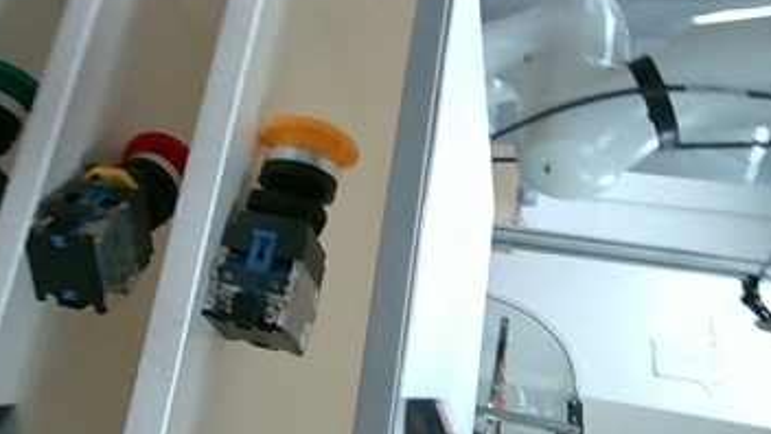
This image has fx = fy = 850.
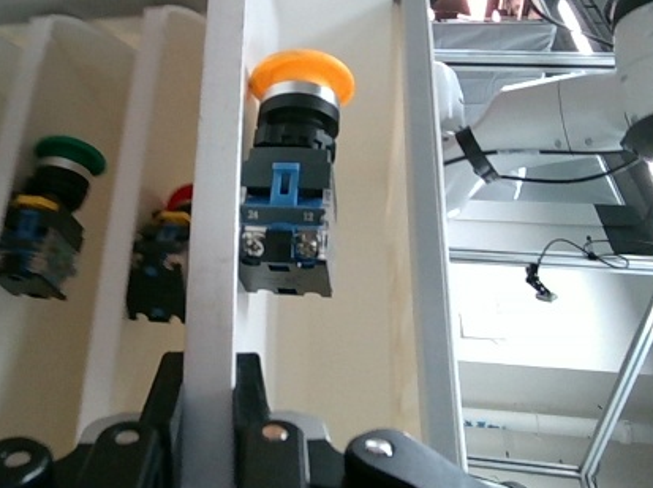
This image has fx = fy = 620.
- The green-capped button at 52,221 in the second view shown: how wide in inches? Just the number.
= 1.4
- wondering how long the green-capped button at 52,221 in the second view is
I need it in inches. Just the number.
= 3.2
